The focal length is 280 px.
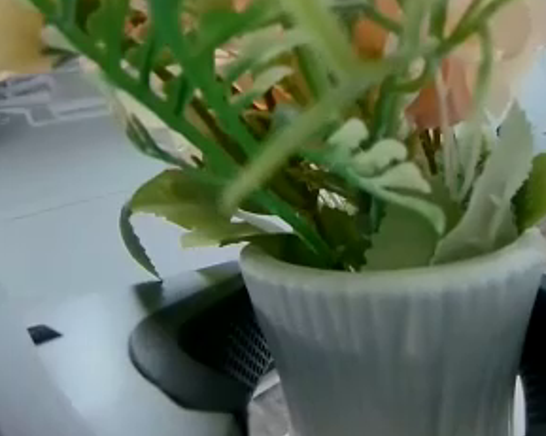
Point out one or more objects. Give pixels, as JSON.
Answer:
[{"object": "white vase", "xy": [390, 404]}]

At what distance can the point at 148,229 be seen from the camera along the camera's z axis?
312.5cm

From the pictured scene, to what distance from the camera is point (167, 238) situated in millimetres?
3159

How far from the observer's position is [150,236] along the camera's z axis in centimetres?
311.6

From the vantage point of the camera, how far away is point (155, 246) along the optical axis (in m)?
3.109

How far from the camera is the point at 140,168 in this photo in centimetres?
325.8
